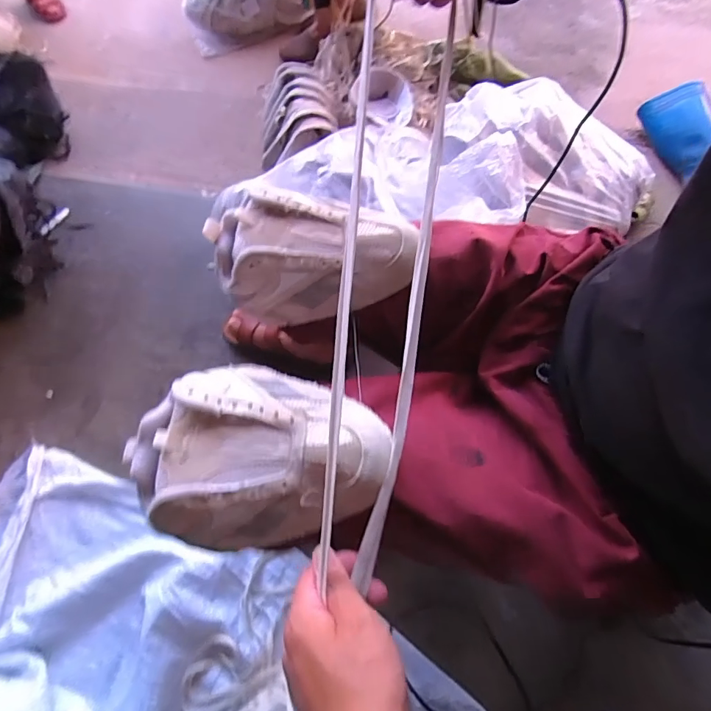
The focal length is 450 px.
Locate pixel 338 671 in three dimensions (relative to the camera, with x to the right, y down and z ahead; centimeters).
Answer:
(-0.8, 17.7, 28.4)

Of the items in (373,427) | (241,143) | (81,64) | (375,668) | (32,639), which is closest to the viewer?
(375,668)

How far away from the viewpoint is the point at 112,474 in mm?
881

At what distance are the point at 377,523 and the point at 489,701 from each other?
53.8 cm

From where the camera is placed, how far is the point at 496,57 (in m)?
1.079

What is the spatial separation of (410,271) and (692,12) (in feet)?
4.807

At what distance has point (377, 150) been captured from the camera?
36.70 inches

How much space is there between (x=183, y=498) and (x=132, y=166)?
3.618 ft

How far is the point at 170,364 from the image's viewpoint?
963mm

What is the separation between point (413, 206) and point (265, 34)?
108.5 centimetres

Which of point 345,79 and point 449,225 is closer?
point 449,225

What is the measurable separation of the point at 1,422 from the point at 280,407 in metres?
0.828

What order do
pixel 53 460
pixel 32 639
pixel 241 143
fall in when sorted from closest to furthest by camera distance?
pixel 32 639 → pixel 53 460 → pixel 241 143

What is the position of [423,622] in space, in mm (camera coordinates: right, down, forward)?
(105, 386, 716)

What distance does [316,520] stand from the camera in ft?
1.287

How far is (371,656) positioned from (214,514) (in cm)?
14.8

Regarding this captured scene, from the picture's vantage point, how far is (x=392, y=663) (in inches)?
11.16

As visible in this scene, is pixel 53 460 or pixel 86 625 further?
pixel 53 460

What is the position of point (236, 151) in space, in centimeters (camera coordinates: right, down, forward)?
(-32.5, -57.1, 119.0)

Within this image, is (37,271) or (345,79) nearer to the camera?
(37,271)

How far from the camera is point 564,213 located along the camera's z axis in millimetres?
772

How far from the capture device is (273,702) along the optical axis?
2.193 ft

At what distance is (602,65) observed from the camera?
3.696 feet
